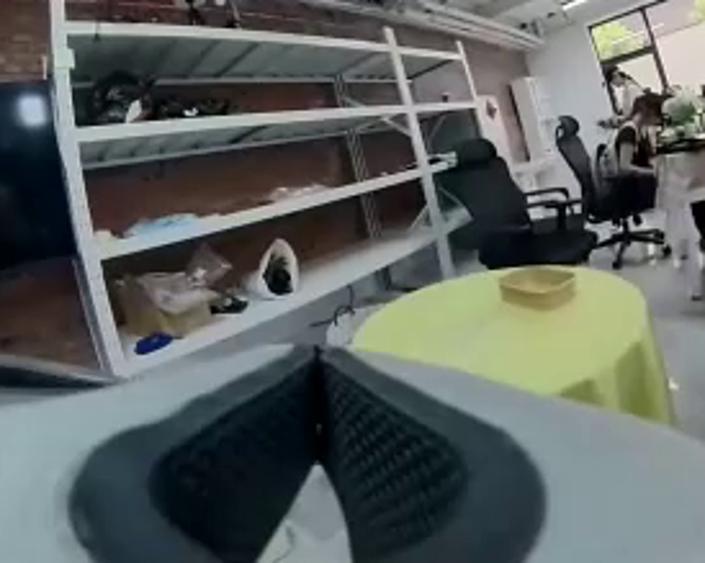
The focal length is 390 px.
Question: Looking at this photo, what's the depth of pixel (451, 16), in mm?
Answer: The camera is 3504 mm from pixel (451, 16).

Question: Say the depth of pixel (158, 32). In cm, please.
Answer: Approximately 125.7 cm.

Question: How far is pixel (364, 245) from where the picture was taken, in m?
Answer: Estimated at 2.805 m.

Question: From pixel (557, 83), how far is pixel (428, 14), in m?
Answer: Roughly 3.363 m in a straight line.

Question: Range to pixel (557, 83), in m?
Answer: The depth is 5.415 m.

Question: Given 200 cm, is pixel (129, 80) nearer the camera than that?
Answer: Yes

